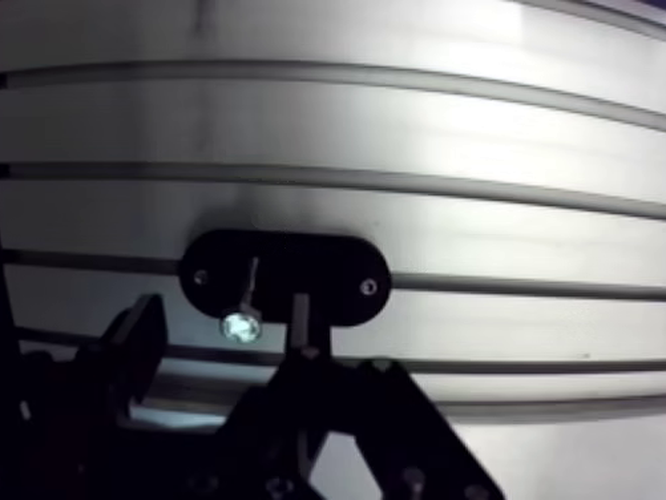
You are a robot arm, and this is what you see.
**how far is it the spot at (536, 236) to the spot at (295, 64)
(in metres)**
Straight line: 0.148 m.

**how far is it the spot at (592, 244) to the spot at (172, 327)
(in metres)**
Straight line: 0.232 m.

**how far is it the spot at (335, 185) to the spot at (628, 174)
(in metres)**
Straight line: 0.158 m.

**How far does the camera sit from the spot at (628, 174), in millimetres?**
Estimated at 239 mm.

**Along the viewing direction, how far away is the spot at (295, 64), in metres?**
Roughly 0.227 m.

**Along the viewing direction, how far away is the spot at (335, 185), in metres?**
0.245 m from the camera.

